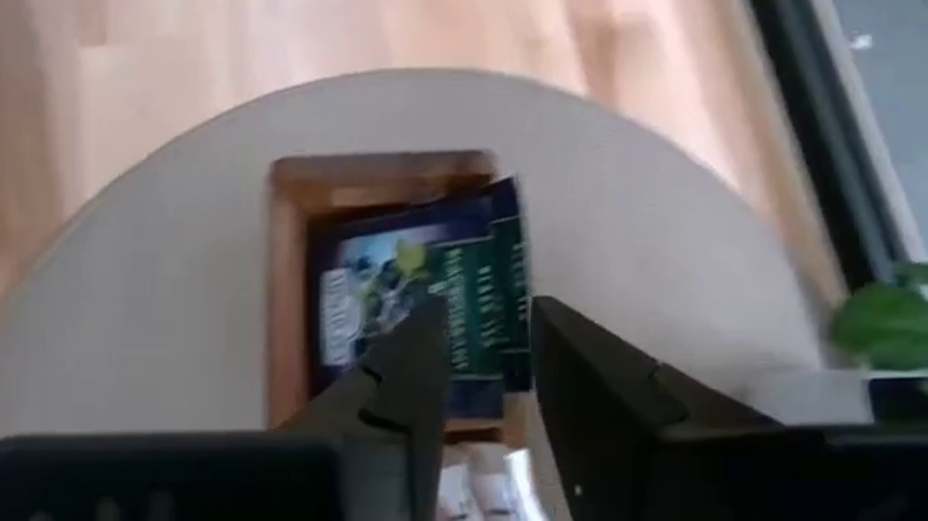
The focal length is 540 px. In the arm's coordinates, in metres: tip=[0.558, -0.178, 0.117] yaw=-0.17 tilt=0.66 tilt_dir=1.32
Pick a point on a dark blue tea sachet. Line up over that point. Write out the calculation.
Dark blue tea sachet: pixel (403, 284)
Spot straight below the gripper: (469, 340)
Offset right in the picture ≈ -0.020 m
Offset up in the picture ≈ 0.018 m
Picture right, in the arm's axes = (cos(yaw), sin(yaw)) = (cos(-0.17), sin(-0.17)) = (0.986, -0.169)
Picture up, in the arm's axes = (-sin(yaw), cos(yaw)) = (0.169, 0.986)
Move = offset right × picture right + offset up × picture up = -0.020 × (0.986, -0.169) + 0.018 × (0.169, 0.986) = (-0.017, 0.021) m
New position = tip + move = (0.558, -0.178) + (-0.017, 0.021) = (0.541, -0.157) m
Length of the move = √((-0.017)² + 0.021²) = 0.027 m
Lined up before the move (within 0.02 m)? 0.027 ≥ 0.02, so no
